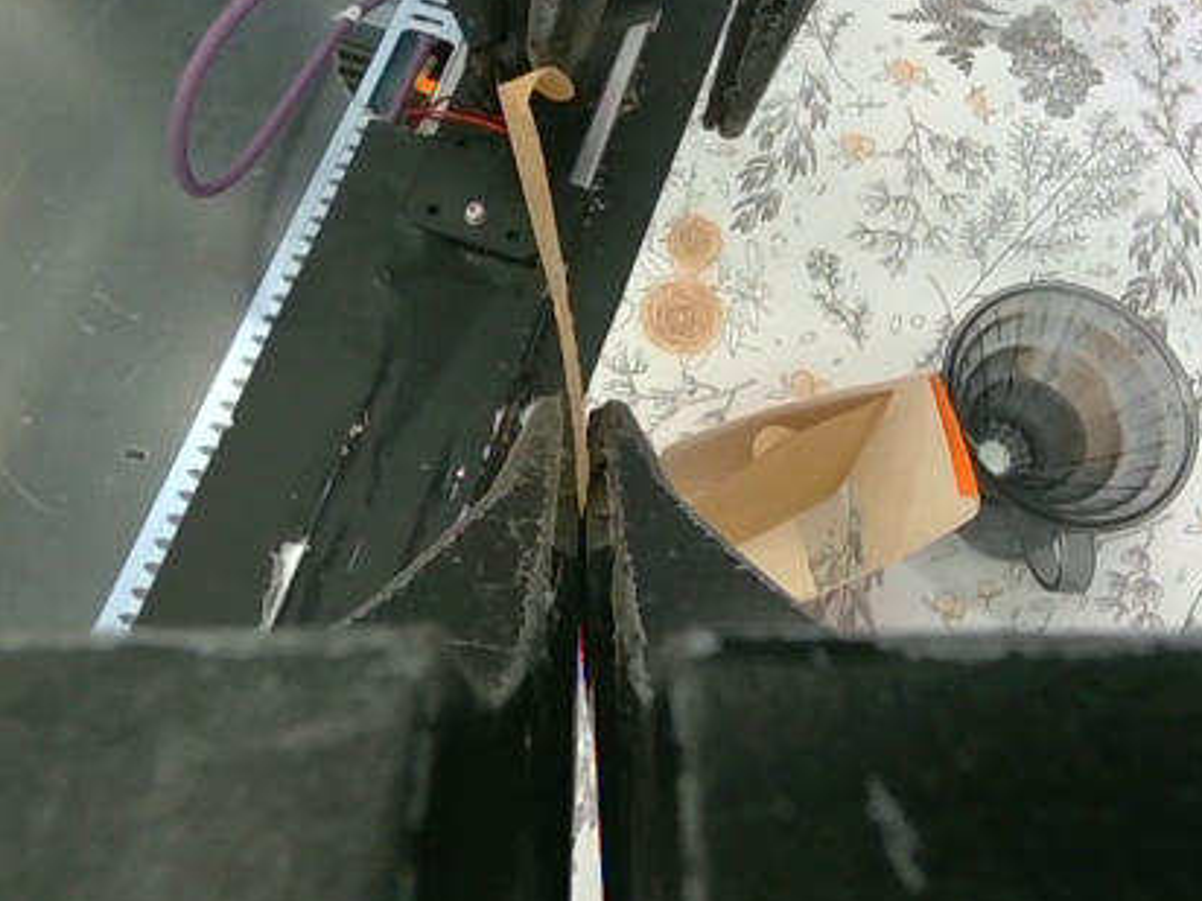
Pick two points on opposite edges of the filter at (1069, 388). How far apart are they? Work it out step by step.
Real size: about 12.0 cm
Endpoints: (1056, 284), (1093, 576)
Size in pixels = sqrt((1093 - 1056)^2 + (576 - 284)^2) = 294 px
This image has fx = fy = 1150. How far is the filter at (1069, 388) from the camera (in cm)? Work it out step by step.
Depth = focal length * real size / size in pixels = 1150 * 12.0 / 294 = 46.9 cm
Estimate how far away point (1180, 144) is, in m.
0.615
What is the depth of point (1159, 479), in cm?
45.3
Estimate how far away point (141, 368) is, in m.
0.512
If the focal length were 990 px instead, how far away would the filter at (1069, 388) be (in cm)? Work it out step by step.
Depth = focal length * real size / size in pixels = 990 * 12.0 / 294 = 40.4 cm
